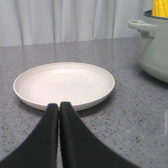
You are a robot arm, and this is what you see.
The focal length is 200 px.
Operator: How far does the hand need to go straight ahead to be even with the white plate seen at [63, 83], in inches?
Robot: 11.1 inches
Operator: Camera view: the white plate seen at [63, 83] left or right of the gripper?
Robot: right
